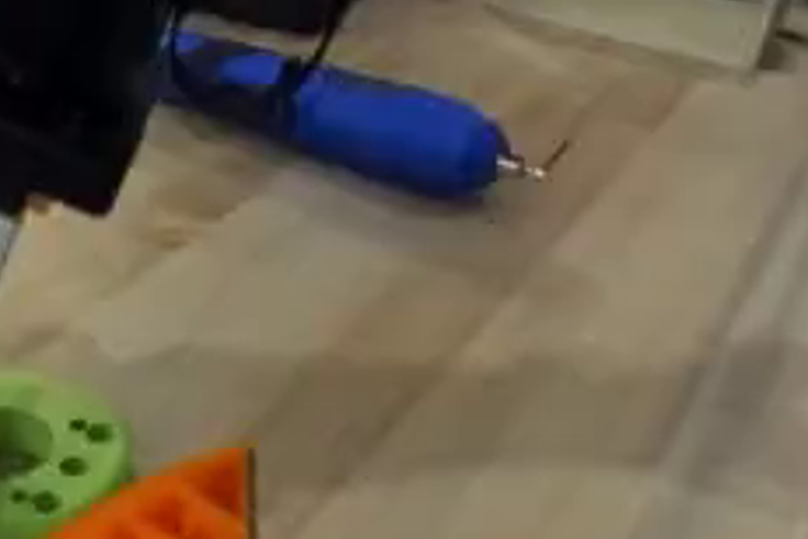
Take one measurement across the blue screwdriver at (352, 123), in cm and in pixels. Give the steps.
Physical size ≈ 4.3 cm
Endpoints: (340, 163), (368, 77)
Size in pixels = √((368 - 340)² + (163 - 77)²) = 90 px
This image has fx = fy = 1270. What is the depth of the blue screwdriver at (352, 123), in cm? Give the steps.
Distance from the camera = focal length · physical size / size in pixels = 1270 · 4.3 / 90 = 60.7 cm
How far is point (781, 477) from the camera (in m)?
0.472
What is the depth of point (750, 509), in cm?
45.5
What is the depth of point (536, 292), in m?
0.566
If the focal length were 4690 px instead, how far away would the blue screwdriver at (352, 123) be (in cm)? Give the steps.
Distance from the camera = focal length · physical size / size in pixels = 4690 · 4.3 / 90 = 224.1 cm
